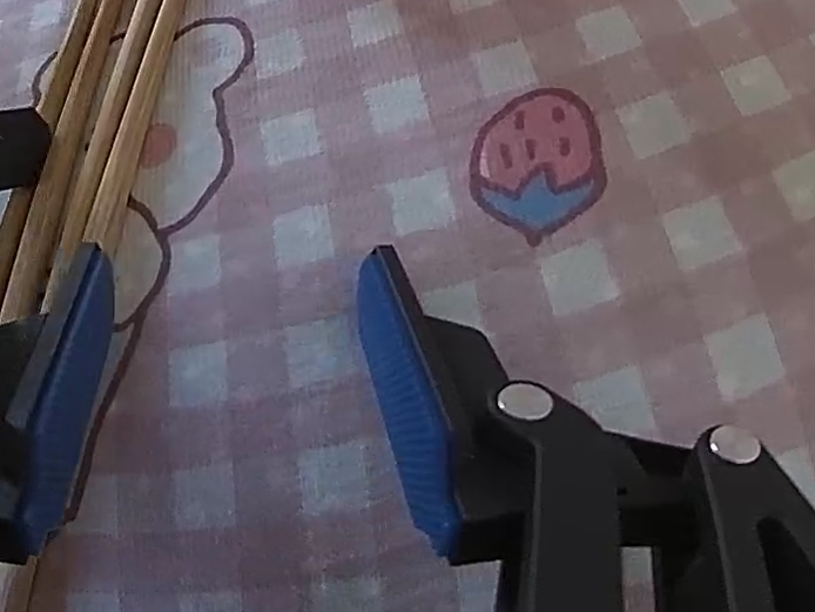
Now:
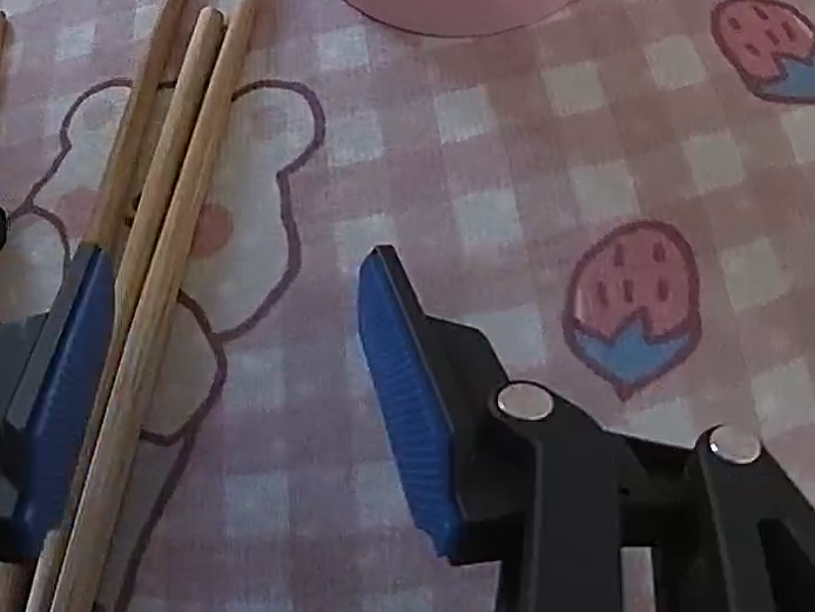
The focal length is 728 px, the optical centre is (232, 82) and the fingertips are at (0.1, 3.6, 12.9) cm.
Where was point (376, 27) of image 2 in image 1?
out of view
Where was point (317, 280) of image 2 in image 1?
[248, 172]
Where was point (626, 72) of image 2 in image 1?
out of view
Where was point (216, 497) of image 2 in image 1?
[162, 371]
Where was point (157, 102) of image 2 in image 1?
[110, 51]
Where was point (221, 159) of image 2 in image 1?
[164, 87]
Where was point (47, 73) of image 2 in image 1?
[22, 41]
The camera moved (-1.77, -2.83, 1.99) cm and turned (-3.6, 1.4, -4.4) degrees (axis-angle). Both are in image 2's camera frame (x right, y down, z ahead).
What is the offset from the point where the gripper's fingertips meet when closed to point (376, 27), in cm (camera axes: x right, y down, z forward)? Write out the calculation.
Match in image 1: out of view, so can't triangulate
Estimated depth ≈ 16.5 cm
Right of the camera = (x − centre x) × depth ÷ focal length = (376 − 232) × 16.5 ÷ 728 = 3.3 cm
Down from the camera = (y − centre y) × depth ÷ focal length = (27 − 82) × 16.5 ÷ 728 = -1.2 cm
From the fingertips = (right, down, depth) − fingertips = (3.3, -1.2, 16.5) − (0.1, 3.6, 12.9) = (3.2, -4.8, 3.6) cm
Is that point where the fingertips would close? no
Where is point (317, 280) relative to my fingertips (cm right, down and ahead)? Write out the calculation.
Match in image 1: (248, 172)
Lens distortion: small
Corrected for the turn = (248, 172) rotated by (3.6, -1.4, 4.4) degrees = (225, 126)
Parallax in y = 126 − 280 = -154 px
Pixels from centre = 126 − 82 = 44 px
Depth = (focal length × move down − pixels from centre × move ahead) ÷ parallax = (728 × (-2.83) − 44 × 1.99) ÷ (-154) = (-2060.24 − 87.56) ÷ (-154) = -2147.8 ÷ (-154) = 13.9 cm
Right of the camera = (x − centre x) × depth ÷ focal length = (317 − 232) × 13.9 ÷ 728 = 1.6 cm
Down from the camera = (y − centre y) × depth ÷ focal length = (280 − 82) × 13.9 ÷ 728 = 3.8 cm
From the fingertips = (right, down, depth) − fingertips = (1.6, 3.8, 13.9) − (0.1, 3.6, 12.9) = (1.5, 0.2, 1.0) cm
Is that point where the fingertips would close? maybe
